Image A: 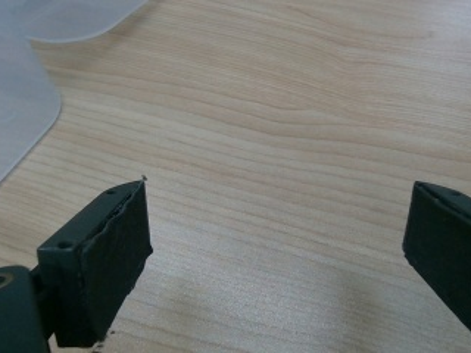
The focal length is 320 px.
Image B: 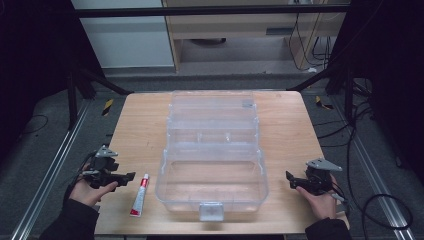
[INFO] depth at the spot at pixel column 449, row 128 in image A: 160 millimeters
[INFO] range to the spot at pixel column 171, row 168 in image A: 152 millimeters
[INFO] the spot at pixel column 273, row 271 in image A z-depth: 123 millimeters
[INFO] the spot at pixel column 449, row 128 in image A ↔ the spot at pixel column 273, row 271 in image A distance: 120 millimeters
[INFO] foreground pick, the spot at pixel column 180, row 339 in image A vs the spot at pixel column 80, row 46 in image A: the spot at pixel column 180, row 339 in image A
